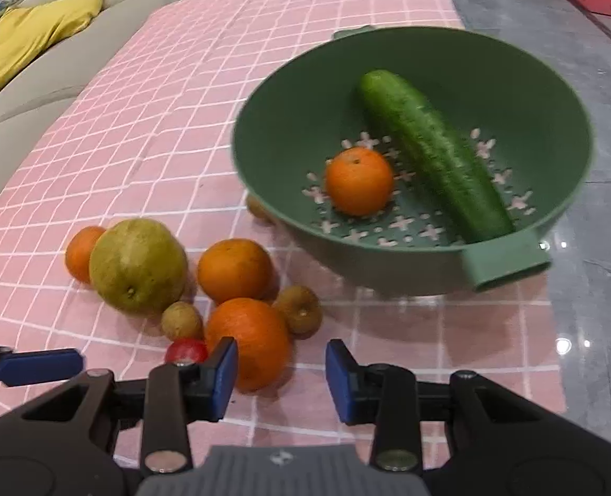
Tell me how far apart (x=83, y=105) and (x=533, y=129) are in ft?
2.027

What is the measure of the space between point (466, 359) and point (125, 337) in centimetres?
21.4

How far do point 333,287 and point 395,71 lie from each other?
162mm

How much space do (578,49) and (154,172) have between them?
4.640ft

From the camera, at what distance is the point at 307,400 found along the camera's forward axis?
194mm

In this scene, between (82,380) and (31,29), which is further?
(31,29)

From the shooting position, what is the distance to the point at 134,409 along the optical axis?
0.279 feet

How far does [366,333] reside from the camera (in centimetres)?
20.9

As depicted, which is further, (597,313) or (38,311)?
(597,313)

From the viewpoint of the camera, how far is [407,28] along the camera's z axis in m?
0.241

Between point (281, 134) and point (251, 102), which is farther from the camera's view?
point (281, 134)

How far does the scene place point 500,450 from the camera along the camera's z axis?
0.056 metres

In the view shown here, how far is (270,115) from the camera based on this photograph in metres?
0.241

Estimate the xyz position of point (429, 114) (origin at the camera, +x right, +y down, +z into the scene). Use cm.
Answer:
(7.6, -8.0, 22.0)

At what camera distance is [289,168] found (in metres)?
0.253

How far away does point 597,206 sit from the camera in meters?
0.655

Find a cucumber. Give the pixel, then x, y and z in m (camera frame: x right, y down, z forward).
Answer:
[436,158], at (0.074, -0.050, 0.211)

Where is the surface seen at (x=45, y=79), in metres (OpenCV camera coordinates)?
(-0.632, -0.422, 0.748)

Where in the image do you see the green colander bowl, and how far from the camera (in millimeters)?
(551, 122), 187 millimeters
